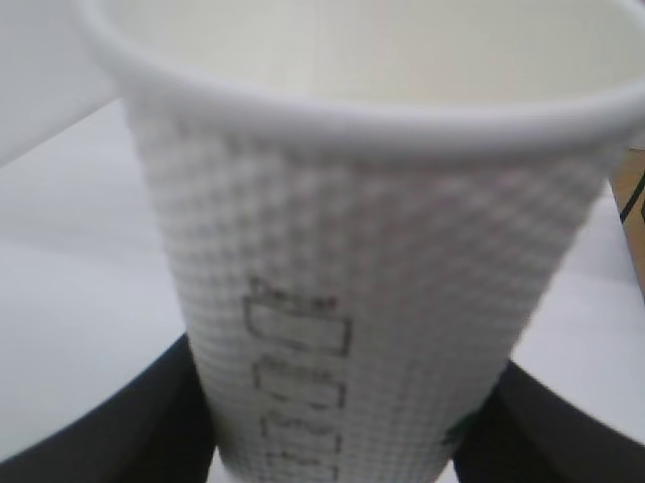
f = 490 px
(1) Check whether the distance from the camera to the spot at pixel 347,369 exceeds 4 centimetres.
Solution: Yes.
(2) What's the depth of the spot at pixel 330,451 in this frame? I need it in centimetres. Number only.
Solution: 8
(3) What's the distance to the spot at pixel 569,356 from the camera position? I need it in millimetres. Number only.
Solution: 303
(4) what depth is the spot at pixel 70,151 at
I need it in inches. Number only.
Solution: 21
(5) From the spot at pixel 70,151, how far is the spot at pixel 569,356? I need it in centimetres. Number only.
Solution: 50
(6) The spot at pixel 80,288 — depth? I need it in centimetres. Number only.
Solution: 36
